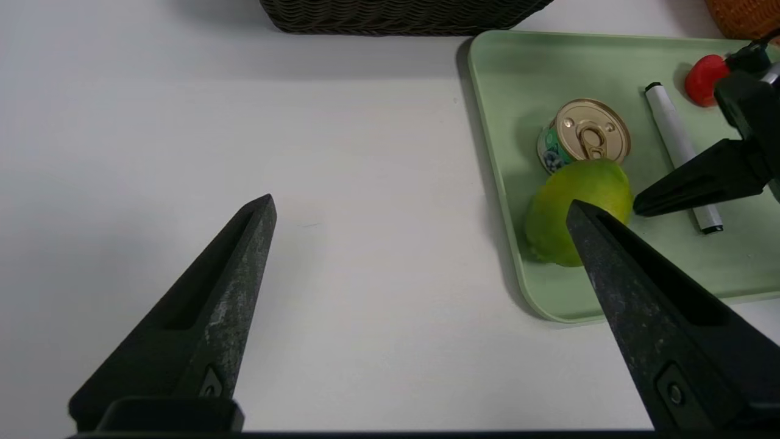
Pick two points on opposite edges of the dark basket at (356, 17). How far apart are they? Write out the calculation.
Actual size ≈ 22.4 cm
Edges: (270, 17), (526, 17)
Size in pixels = 526 - 270 = 256 px
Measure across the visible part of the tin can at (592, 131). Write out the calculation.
Actual size ≈ 7.3 cm
Edges: (537, 140), (626, 126)
Size in pixels = √((626 - 537)² + (140 - 126)²) = 90 px
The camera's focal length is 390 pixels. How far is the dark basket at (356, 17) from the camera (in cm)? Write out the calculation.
Distance from the camera = focal length × actual size / size in pixels = 390 × 22.4 / 256 = 34.1 cm
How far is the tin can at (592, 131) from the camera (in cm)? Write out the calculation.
Distance from the camera = focal length × actual size / size in pixels = 390 × 7.3 / 90 = 31.6 cm
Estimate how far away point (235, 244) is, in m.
0.100
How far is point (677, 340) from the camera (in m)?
0.076
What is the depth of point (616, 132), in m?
0.318
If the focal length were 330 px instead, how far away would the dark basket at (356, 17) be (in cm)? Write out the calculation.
Distance from the camera = focal length × actual size / size in pixels = 330 × 22.4 / 256 = 28.9 cm
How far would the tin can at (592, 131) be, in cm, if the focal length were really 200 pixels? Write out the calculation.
Distance from the camera = focal length × actual size / size in pixels = 200 × 7.3 / 90 = 16.2 cm
